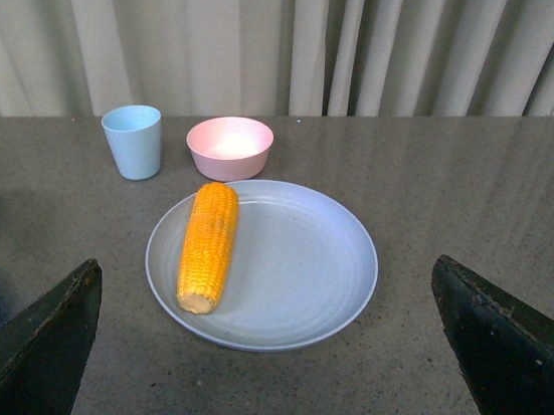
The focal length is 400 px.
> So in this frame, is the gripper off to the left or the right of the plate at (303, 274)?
left
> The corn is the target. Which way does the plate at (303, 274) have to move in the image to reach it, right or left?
left
